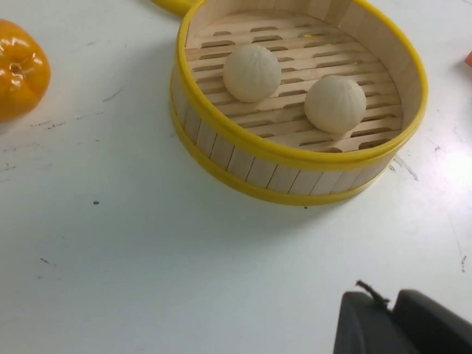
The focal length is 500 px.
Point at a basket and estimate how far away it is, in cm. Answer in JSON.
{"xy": [255, 143], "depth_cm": 36.3}
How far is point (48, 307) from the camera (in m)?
0.348
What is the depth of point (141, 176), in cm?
41.7
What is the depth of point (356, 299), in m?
0.109
